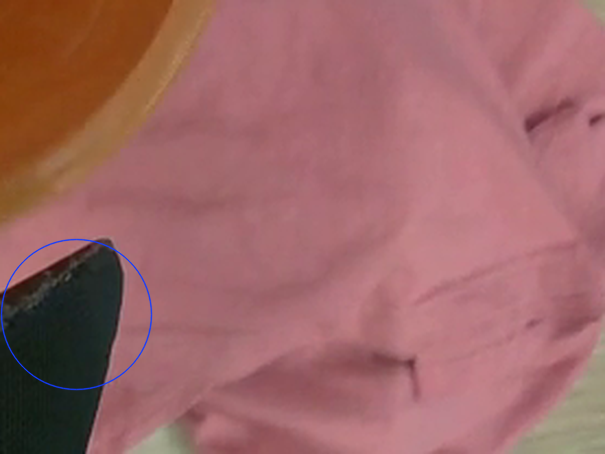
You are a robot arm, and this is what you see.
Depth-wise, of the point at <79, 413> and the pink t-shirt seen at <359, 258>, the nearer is the point at <79, 413>.
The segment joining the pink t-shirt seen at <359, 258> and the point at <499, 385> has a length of 12.8 centimeters.
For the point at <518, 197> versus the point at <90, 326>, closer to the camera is the point at <90, 326>.
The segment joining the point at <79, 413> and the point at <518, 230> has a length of 27.6 centimeters.
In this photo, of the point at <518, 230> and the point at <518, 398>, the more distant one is the point at <518, 398>.
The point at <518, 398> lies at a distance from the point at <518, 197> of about 13.2 centimeters.
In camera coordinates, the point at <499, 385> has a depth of 41.8 centimeters.
